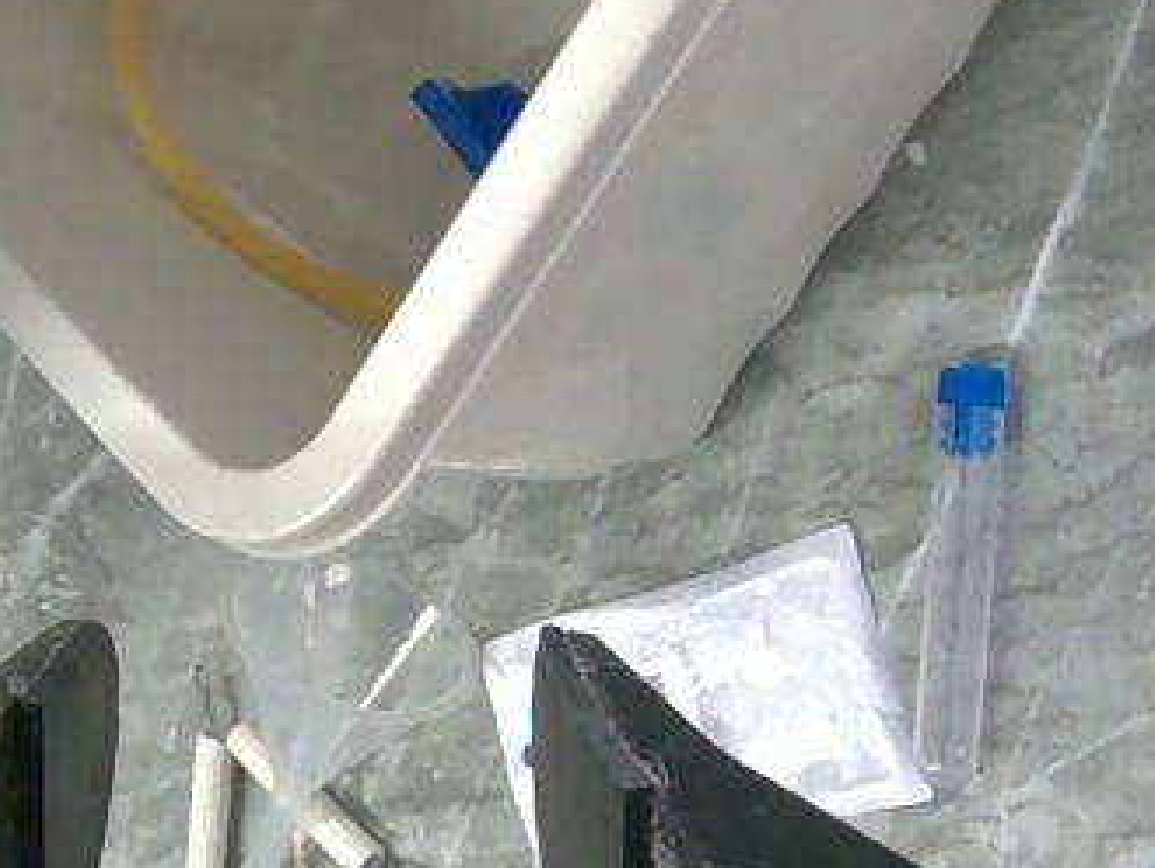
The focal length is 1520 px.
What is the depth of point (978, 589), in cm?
30.0
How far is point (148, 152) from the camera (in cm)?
36.0
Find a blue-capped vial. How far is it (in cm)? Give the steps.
Pixel: (978, 386)
Edges: (942, 792), (977, 363)
Apparent size = √((977 − 942)² + (792 − 363)²) = 430 px
Physical size ≈ 8.6 cm
Distance from the camera = focal length × physical size ÷ apparent size = 1520 × 8.6 ÷ 430 = 30.4 cm
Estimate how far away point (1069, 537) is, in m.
0.298
